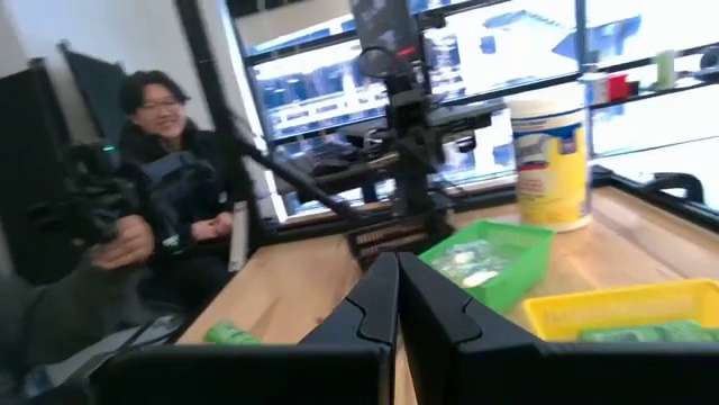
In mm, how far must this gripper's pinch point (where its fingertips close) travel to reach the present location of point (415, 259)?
10

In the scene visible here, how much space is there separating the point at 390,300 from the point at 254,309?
51.4cm

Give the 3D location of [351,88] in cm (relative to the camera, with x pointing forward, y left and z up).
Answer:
(341.9, 15.2, 107.6)

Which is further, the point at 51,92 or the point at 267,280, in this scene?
the point at 51,92

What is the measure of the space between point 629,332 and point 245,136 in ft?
2.30

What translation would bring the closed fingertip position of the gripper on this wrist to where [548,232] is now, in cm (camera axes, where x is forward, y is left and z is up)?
(33.8, -21.2, -1.6)

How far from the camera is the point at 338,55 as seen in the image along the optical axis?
132.42 inches

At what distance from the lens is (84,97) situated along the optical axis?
2.25 m

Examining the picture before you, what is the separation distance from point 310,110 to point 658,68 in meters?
2.63

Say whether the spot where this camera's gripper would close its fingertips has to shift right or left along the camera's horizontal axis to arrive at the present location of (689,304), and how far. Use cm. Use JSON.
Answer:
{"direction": "right", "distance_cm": 25.5}

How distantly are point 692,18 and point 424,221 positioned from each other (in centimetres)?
399.5

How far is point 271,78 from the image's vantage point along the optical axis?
3.47 meters

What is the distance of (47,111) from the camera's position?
7.002 feet

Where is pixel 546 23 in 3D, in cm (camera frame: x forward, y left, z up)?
(329.8, -162.4, 163.7)

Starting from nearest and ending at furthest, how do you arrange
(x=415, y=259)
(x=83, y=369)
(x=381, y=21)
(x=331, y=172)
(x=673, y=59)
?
(x=415, y=259)
(x=83, y=369)
(x=331, y=172)
(x=381, y=21)
(x=673, y=59)

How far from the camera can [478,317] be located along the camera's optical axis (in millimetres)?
66

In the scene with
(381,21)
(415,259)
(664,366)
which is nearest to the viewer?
(664,366)

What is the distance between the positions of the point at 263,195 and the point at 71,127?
2.31 meters

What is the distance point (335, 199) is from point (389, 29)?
756 mm

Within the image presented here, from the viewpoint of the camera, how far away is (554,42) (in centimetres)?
332.7

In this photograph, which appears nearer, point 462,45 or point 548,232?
point 548,232

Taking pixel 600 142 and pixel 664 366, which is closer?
pixel 664 366

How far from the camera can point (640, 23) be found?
318.4 cm

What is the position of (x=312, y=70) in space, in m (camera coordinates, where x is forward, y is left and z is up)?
(3.417, 0.509, 1.245)

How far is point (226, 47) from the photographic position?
10.938ft

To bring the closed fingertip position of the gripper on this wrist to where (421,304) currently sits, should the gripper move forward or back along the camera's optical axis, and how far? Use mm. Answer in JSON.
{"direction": "back", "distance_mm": 33}

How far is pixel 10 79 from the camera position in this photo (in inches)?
82.24
